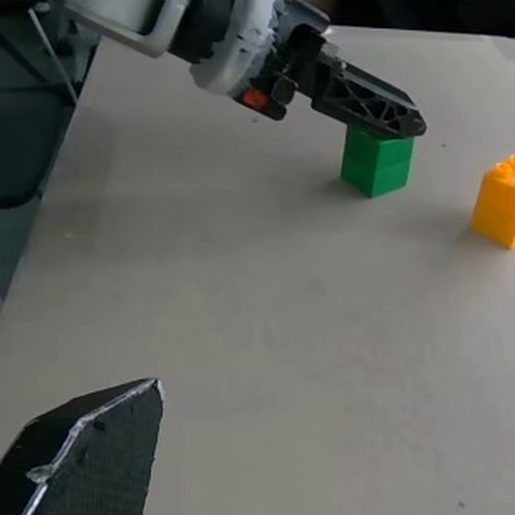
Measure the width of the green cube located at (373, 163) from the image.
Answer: 4.1 centimeters
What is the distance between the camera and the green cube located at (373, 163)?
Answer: 38.6 centimeters
